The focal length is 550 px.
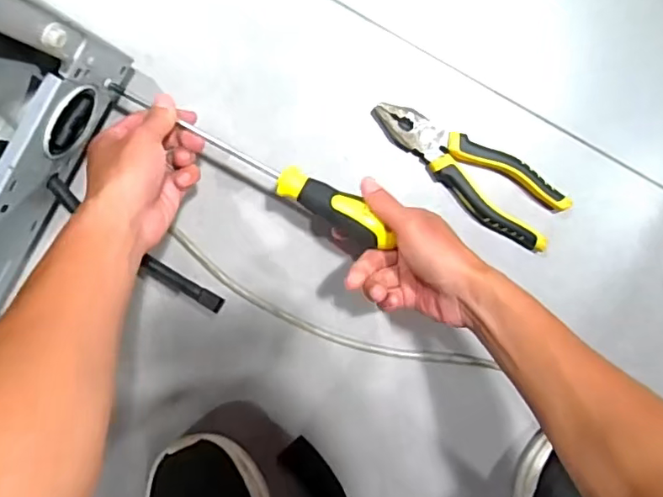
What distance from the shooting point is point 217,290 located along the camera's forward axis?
498 millimetres

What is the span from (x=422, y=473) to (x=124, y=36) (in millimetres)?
475

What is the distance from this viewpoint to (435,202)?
1.626 ft

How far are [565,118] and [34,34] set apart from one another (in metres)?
0.409

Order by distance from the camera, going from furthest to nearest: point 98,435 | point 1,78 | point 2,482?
point 1,78
point 98,435
point 2,482

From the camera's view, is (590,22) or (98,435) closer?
(98,435)

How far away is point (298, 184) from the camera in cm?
42.9

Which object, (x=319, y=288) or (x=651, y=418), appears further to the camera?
(x=319, y=288)

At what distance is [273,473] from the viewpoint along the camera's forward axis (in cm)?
52.4

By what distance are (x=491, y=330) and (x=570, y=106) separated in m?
0.243

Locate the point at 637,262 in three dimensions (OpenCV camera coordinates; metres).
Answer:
(0.292, 0.014, 0.507)

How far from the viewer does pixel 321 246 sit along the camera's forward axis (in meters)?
0.501

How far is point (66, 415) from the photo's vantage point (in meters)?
0.255

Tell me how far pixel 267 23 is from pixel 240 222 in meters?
0.175

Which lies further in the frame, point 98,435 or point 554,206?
point 554,206

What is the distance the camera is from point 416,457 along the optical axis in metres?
0.528

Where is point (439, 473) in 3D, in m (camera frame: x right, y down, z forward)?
(0.104, 0.216, 0.527)

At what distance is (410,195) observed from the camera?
0.501m

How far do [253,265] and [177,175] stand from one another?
110 millimetres

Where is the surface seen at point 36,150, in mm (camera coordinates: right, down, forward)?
(-203, -68, 402)

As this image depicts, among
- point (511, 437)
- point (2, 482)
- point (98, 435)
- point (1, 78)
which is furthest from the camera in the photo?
point (511, 437)

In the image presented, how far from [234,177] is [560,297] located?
0.324m

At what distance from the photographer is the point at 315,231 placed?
19.62 inches
